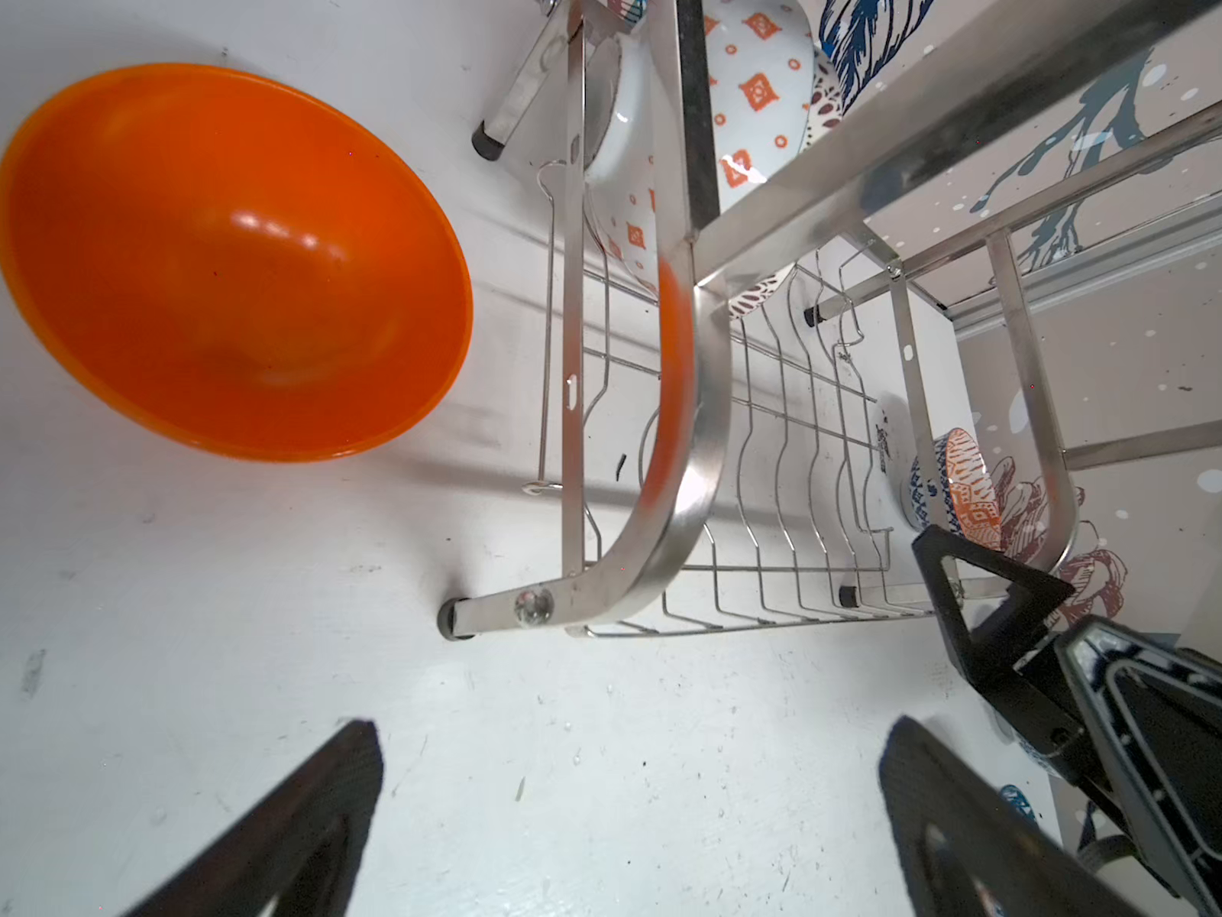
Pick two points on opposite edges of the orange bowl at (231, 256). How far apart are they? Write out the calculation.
True size: about 10.9 cm
Opposite edges: (158, 432), (304, 95)
Size in the image = sqrt((304 - 158)^2 + (432 - 95)^2) = 367 px
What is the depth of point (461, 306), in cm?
18.6
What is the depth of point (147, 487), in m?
0.16
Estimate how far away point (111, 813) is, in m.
0.14
